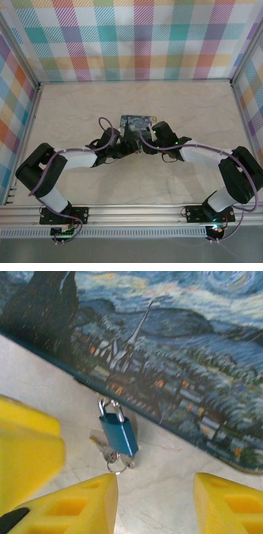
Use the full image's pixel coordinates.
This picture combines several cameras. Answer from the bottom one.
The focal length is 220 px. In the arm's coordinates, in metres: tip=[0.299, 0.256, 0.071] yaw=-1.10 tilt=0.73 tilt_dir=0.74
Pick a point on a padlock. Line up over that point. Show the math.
Padlock: pixel (118, 433)
Going straight down, the gripper lands at: (175, 472)
Offset right in the picture ~ -0.031 m
Offset up in the picture ~ 0.026 m
Picture right, in the arm's axes = (cos(yaw), sin(yaw)) = (cos(-1.10), sin(-1.10)) = (0.454, -0.891)
Picture up, in the arm's axes = (-sin(yaw), cos(yaw)) = (0.891, 0.454)
Move = offset right * picture right + offset up * picture up = -0.031 * (0.454, -0.891) + 0.026 * (0.891, 0.454) = (0.009, 0.039) m
Goal = tip + move = (0.299, 0.256) + (0.009, 0.039) = (0.308, 0.295) m
Distance to move = sqrt(0.009**2 + 0.039**2) = 0.040 m
Lined up before moving (within 0.02 m)? 0.040 >= 0.02, so no
